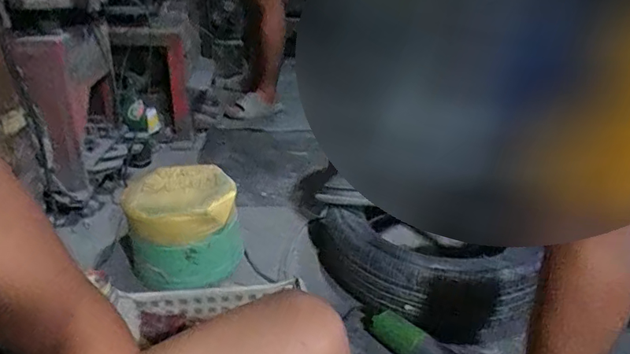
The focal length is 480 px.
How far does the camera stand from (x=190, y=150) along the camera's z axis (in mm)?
1756

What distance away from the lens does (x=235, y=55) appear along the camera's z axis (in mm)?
2406

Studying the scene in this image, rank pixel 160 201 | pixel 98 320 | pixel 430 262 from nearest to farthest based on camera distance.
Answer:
pixel 98 320 → pixel 430 262 → pixel 160 201

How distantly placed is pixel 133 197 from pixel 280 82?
111.9 centimetres

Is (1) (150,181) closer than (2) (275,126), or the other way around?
(1) (150,181)

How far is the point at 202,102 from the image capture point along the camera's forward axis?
6.481 feet

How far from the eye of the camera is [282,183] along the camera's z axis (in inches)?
60.59

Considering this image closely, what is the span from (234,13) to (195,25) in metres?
0.584

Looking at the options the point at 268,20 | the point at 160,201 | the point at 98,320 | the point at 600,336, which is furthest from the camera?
the point at 268,20

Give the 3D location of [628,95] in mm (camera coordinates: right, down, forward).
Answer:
(310, -81, 476)

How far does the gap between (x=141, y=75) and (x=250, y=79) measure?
0.654 metres

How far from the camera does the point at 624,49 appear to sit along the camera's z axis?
0.388 meters

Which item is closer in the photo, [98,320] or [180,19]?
[98,320]

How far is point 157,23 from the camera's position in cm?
161.9

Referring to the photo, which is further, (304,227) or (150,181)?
(304,227)

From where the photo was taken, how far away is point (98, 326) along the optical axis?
0.317 metres

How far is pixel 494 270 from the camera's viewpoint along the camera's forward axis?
91.9 centimetres

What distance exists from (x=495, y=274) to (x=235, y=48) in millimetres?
1889

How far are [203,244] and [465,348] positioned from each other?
0.555 meters

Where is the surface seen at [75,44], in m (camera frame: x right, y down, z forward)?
(-0.572, -0.318, 1.148)

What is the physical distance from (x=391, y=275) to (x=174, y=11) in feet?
3.867

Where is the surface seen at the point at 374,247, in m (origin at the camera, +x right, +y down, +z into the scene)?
(0.117, 0.139, 0.944)

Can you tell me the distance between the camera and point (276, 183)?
1553mm
